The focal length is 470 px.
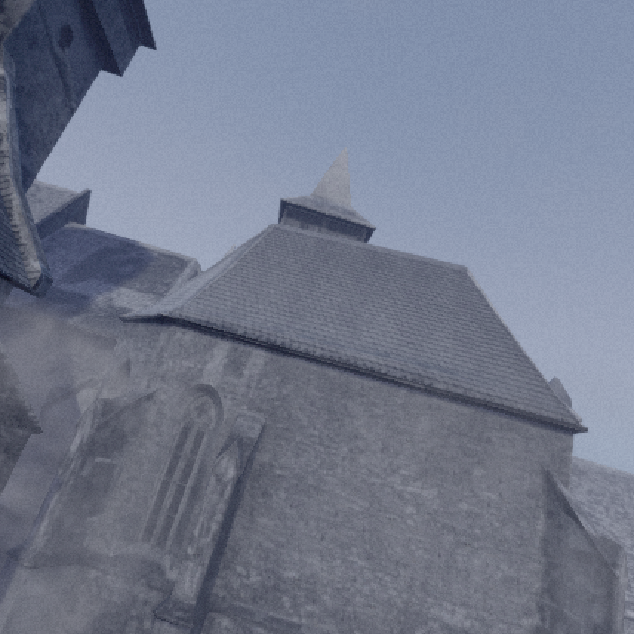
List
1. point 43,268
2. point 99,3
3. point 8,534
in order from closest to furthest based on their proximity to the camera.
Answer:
point 43,268 < point 99,3 < point 8,534

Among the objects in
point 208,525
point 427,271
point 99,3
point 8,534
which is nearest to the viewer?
point 208,525

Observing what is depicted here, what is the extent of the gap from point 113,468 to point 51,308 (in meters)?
8.26

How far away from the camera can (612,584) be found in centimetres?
925

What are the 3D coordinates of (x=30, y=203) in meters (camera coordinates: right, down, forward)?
(-12.39, -5.05, 20.68)

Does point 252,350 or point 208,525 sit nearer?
point 208,525

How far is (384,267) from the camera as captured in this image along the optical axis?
1496cm

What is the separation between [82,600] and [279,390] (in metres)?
5.64

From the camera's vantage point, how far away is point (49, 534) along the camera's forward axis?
33.7 feet

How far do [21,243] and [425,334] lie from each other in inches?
368

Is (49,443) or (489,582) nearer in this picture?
(489,582)

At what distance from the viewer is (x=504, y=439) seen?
10933 millimetres

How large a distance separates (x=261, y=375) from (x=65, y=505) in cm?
465

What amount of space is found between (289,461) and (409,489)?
2715 mm

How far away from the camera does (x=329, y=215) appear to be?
21.1 metres

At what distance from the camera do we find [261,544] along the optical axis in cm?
1086

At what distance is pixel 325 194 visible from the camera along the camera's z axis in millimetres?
22614

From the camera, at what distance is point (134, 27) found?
12794 mm

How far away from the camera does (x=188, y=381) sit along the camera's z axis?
469 inches

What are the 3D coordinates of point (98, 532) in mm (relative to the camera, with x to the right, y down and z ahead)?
(-4679, 4542, 11191)

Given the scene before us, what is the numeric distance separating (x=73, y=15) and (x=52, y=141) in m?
3.07

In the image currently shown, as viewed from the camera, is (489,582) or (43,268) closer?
(43,268)

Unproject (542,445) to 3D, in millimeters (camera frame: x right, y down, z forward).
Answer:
(5079, 2784, 10830)
